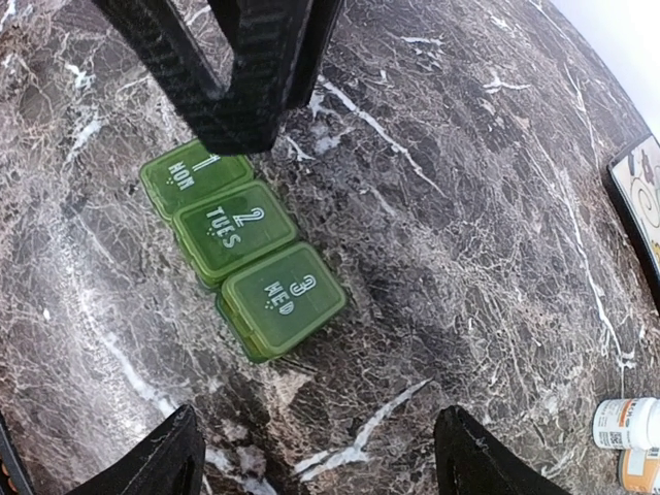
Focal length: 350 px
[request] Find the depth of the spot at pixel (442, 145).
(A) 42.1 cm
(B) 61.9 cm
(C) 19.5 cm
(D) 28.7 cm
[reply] C
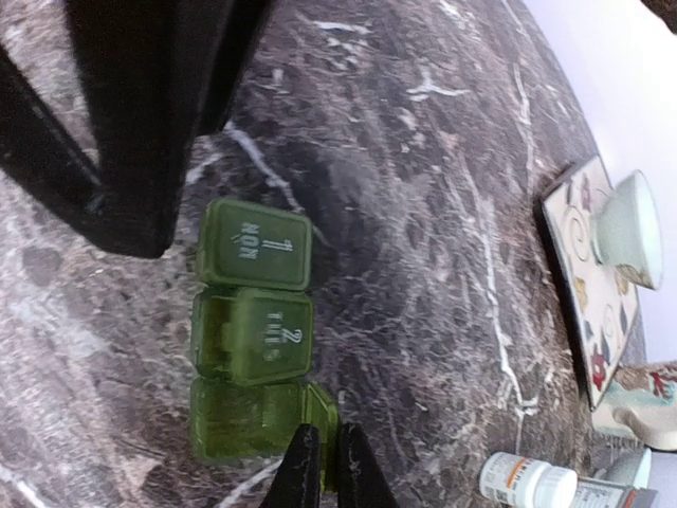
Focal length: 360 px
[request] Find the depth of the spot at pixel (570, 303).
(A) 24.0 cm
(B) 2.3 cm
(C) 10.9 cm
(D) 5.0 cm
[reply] A
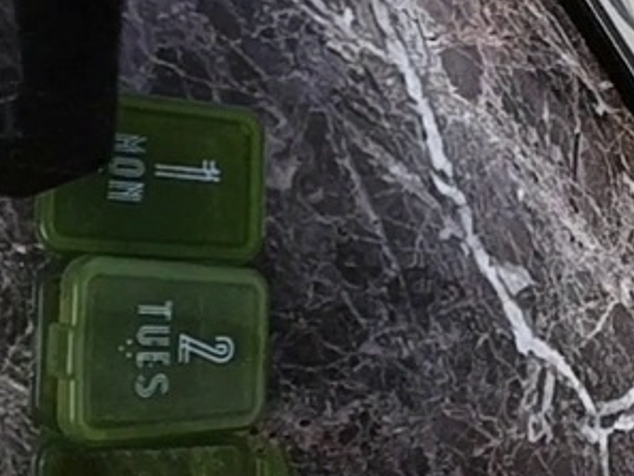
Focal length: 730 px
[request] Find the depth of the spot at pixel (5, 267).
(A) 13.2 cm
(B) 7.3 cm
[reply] A
